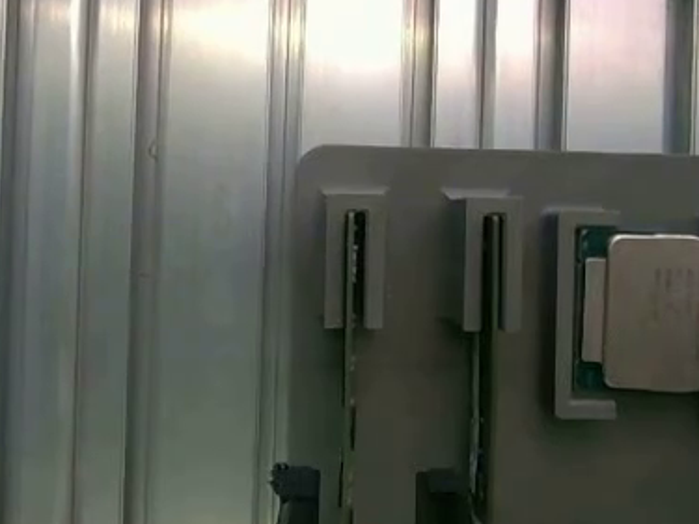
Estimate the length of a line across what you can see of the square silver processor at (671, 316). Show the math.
True span ≈ 4.3 cm
Edges: (671, 235), (671, 390)
Span in the image = 390 − 235 = 155 px
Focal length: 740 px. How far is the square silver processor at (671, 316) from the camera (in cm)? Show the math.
Depth = focal length × true span ÷ span in the image = 740 × 4.3 ÷ 155 = 20.5 cm
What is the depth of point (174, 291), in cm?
21.9
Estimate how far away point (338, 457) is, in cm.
21.2
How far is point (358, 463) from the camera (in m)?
0.209
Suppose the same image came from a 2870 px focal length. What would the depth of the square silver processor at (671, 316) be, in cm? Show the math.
Depth = focal length × true span ÷ span in the image = 2870 × 4.3 ÷ 155 = 79.6 cm
